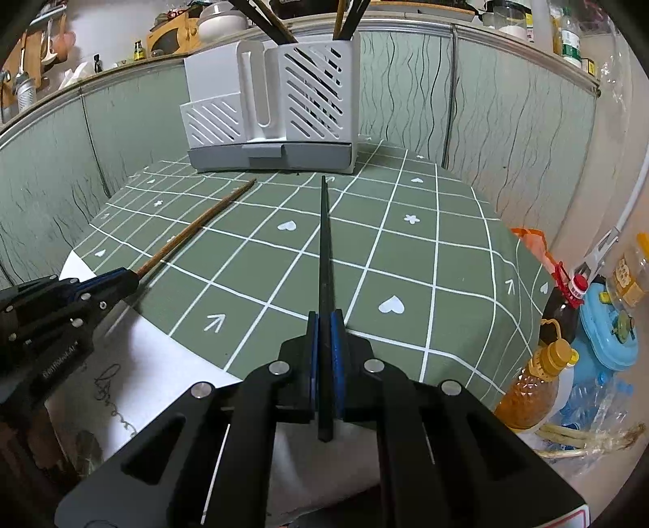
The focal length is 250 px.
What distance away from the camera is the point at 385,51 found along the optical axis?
1.462 ft

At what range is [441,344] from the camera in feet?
0.40

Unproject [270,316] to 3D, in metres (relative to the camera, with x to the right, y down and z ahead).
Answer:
(-0.030, 0.033, 0.143)

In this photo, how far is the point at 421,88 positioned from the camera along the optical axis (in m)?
0.48

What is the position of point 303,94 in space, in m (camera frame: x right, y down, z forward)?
(-0.020, -0.184, 0.234)

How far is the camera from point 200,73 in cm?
24.0

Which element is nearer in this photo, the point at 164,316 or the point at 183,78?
the point at 164,316

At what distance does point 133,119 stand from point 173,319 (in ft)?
2.72

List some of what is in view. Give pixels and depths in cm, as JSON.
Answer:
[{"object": "black chopstick", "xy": [324, 235], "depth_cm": 18.5}]

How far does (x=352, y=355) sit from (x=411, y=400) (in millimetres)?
30

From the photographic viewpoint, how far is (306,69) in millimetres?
211

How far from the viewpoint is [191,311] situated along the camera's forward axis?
0.477 ft

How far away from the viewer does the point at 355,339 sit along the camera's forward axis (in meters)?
0.10

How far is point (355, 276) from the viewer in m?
0.16

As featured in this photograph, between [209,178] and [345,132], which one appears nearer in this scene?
[345,132]

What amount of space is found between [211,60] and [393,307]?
35.6cm

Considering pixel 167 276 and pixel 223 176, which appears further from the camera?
pixel 223 176

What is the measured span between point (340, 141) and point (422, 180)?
11.1 centimetres
